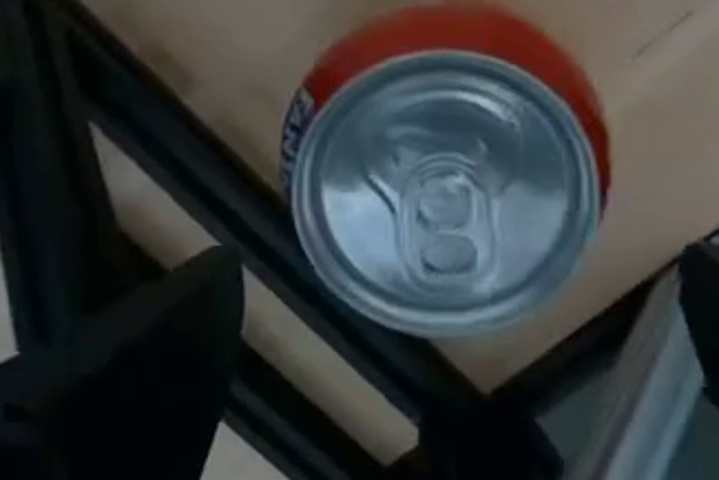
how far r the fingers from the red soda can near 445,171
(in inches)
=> The distance separating the red soda can near 445,171 from the fingertips is 0.9 inches.
